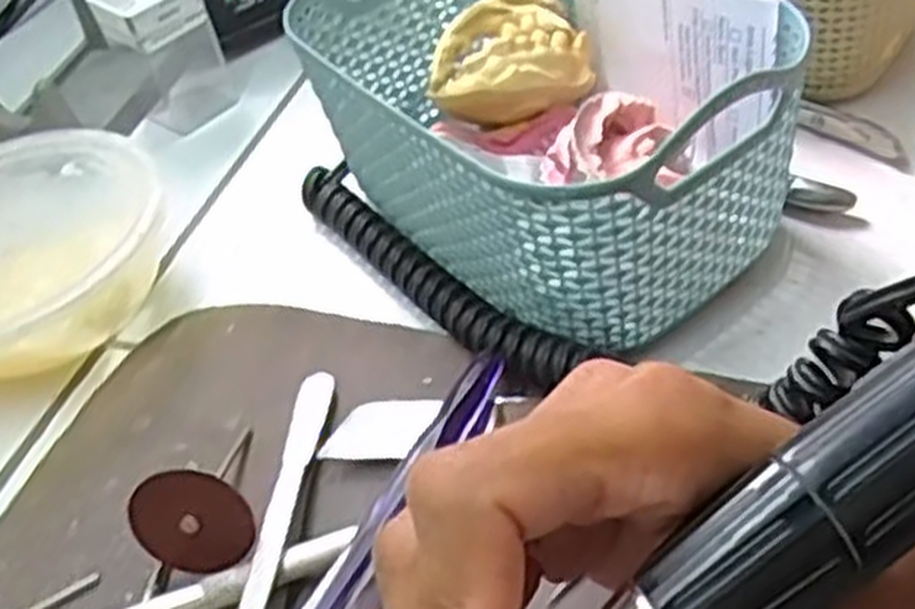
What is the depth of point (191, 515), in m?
0.27
